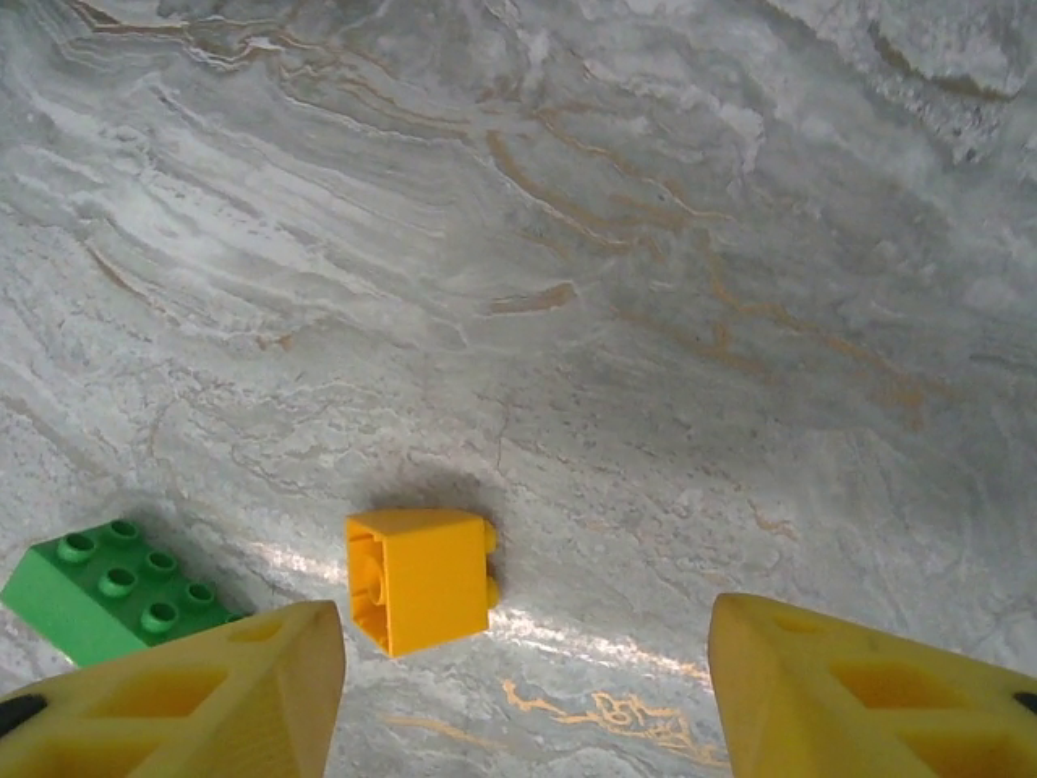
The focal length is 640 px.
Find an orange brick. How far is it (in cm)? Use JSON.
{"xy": [418, 579], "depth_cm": 16.1}
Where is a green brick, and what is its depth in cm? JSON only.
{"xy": [114, 587], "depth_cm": 17.4}
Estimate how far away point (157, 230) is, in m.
0.199
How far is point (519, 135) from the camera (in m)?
0.180
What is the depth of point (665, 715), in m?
0.178
